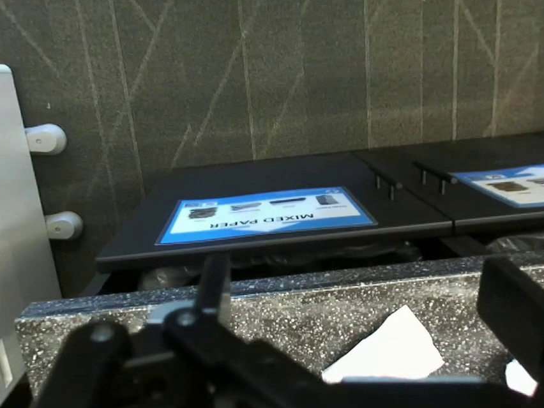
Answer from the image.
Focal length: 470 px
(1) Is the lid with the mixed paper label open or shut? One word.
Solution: Shut
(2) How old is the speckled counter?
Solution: The photo can't show how old the counter is.
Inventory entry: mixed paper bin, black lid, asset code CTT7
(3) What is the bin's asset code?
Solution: The bin's asset code is CTT7.
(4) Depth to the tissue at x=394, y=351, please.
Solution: Approx. 40.8 cm.
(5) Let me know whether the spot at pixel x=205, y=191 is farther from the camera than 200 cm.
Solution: No.
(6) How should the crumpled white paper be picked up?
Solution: Pinch it gently by an edge.
